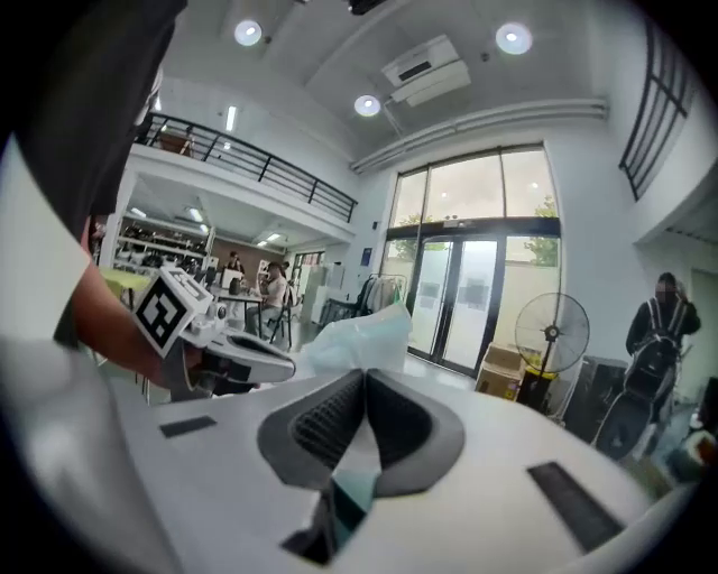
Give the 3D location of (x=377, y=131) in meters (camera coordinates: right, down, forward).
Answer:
(0.342, -4.588, 4.017)

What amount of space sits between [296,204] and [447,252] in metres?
3.453

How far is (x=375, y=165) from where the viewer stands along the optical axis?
436.4cm

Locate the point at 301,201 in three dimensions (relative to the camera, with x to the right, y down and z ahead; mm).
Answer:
(-1525, -1958, 3577)

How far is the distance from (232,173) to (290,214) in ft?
4.959

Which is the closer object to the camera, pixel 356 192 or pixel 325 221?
pixel 325 221

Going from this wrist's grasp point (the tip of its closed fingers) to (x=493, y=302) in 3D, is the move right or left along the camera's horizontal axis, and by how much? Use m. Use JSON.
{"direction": "right", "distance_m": 2.103}

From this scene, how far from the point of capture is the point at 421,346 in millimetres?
3160

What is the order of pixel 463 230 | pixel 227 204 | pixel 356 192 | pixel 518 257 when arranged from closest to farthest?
1. pixel 518 257
2. pixel 463 230
3. pixel 227 204
4. pixel 356 192

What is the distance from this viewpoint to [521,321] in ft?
6.717

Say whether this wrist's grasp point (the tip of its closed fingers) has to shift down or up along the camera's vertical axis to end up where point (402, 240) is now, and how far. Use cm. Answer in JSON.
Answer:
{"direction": "up", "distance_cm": 110.8}

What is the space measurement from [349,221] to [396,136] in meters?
2.945

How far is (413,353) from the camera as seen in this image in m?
3.229

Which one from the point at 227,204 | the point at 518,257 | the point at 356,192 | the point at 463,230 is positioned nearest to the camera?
the point at 518,257

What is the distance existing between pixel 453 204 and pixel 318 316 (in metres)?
4.322

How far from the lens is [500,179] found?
2465mm

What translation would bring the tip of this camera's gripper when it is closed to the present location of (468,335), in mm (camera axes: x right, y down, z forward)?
(1777, 840, 2481)

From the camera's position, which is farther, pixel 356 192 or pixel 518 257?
pixel 356 192

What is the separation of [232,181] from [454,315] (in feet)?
16.276

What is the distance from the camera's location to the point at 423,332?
10.453 ft

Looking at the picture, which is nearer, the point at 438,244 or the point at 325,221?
the point at 438,244

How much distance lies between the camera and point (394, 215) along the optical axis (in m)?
4.229

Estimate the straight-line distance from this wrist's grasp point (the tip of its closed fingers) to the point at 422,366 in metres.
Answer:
3.193

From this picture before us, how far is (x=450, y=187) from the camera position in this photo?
3250 millimetres

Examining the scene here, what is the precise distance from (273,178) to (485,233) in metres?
4.685

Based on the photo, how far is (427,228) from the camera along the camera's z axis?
3414mm

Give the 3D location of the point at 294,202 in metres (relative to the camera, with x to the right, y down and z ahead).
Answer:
(-1.643, -1.887, 3.470)
